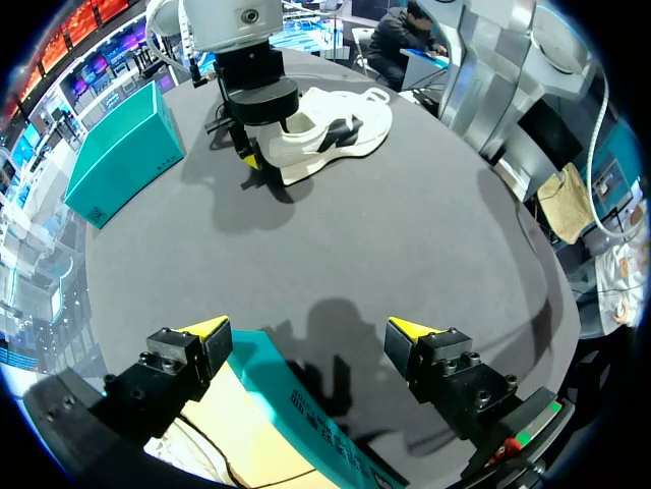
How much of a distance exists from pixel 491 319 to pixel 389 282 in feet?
0.677

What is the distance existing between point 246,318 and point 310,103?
1.118 feet

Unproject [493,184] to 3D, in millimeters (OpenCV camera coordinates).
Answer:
(409, -138, 367)

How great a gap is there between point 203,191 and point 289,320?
27.6 cm

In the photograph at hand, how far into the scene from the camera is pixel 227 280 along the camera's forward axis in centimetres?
28.7

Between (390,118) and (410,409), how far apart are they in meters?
0.504

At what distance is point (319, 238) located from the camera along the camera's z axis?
0.313m

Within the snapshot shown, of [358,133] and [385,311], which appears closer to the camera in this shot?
[385,311]

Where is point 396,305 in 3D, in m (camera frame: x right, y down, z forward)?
(0.106, 0.084, 0.275)

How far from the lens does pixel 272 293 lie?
282mm

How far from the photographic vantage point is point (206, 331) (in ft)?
0.280

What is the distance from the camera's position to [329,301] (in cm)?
27.8

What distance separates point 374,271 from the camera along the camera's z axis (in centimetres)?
29.4

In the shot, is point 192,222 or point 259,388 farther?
point 192,222

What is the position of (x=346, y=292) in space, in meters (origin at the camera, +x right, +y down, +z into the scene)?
(0.037, 0.065, 0.283)

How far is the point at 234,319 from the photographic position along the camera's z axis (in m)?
0.266

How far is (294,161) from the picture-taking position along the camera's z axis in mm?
322

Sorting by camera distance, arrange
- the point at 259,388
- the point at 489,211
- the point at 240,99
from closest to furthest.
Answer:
the point at 259,388 → the point at 240,99 → the point at 489,211

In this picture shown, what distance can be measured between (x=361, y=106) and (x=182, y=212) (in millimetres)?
375

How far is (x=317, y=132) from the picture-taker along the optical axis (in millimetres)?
292

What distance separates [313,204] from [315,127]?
0.120m

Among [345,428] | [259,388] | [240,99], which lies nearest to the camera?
[259,388]

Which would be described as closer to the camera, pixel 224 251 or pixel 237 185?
pixel 224 251
